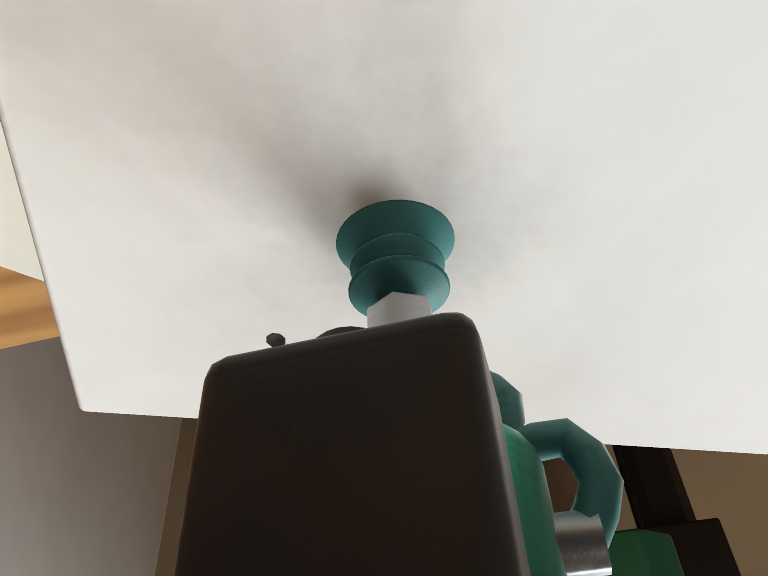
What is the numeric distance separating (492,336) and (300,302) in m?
0.05

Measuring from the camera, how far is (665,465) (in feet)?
3.36

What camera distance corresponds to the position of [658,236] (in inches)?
5.29

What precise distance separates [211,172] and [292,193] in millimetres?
15

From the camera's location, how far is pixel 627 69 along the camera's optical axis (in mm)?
103

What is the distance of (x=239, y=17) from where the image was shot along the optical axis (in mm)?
93

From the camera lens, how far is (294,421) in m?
0.06

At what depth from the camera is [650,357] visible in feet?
0.56

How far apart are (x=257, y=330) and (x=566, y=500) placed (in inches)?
52.97

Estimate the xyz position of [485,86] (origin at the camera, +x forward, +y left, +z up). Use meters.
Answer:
(0.104, -0.017, 0.033)

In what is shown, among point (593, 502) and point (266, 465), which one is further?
point (593, 502)

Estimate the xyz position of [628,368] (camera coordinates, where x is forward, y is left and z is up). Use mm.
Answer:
(176, -68, -22)

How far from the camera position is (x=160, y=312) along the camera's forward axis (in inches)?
5.75

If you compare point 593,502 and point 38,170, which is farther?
point 38,170

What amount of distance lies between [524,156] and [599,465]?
56mm

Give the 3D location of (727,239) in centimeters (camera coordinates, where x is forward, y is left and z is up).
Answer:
(13.6, -7.4, 1.0)

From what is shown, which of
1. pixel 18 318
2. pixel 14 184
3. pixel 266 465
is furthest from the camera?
pixel 18 318

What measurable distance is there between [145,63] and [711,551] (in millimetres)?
1031

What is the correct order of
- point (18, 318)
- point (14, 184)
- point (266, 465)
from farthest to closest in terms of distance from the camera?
1. point (18, 318)
2. point (14, 184)
3. point (266, 465)

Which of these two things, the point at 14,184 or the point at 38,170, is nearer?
the point at 38,170

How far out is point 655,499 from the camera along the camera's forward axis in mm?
997

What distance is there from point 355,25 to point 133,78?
36mm

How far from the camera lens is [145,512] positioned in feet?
3.22
